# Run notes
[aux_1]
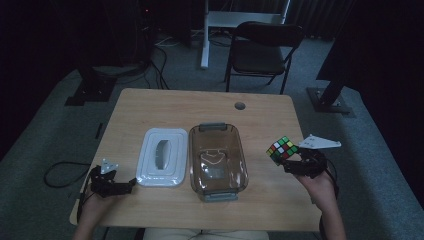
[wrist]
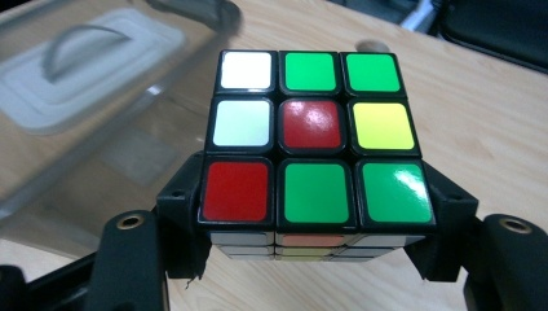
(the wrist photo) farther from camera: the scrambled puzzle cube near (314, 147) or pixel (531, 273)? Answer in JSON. {"estimate": "scrambled puzzle cube near (314, 147)"}
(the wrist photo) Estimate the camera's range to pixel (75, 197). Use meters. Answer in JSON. {"estimate_m": 0.270}
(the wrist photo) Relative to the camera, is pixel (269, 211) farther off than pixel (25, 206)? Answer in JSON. {"estimate": false}
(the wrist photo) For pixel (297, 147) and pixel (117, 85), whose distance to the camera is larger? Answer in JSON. {"estimate": "pixel (117, 85)"}
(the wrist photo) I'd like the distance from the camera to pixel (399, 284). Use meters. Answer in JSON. {"estimate_m": 0.224}
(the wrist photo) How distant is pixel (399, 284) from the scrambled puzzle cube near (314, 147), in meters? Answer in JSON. {"estimate_m": 0.202}
